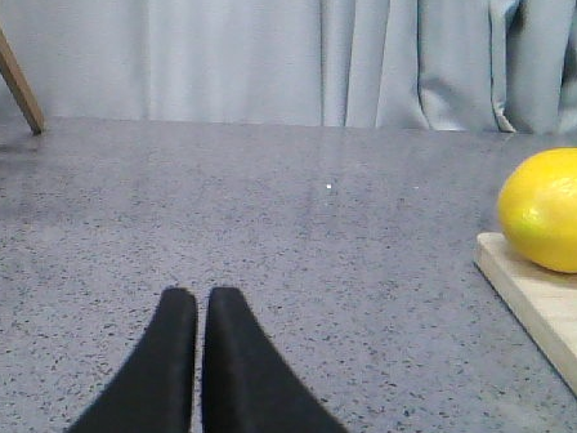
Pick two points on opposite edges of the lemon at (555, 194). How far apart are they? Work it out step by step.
True size ≈ 6.4 cm
Endpoints: (555, 148), (555, 269)
Apparent size = 269 − 148 = 121 px
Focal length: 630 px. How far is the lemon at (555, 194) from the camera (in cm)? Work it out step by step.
Distance from the camera = focal length × true size ÷ apparent size = 630 × 6.4 ÷ 121 = 33.3 cm
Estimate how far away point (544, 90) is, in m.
0.679
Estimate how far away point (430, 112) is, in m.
0.712
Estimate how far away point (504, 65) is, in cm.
66.7
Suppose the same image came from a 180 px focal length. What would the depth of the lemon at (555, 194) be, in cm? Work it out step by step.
Distance from the camera = focal length × true size ÷ apparent size = 180 × 6.4 ÷ 121 = 9.5 cm
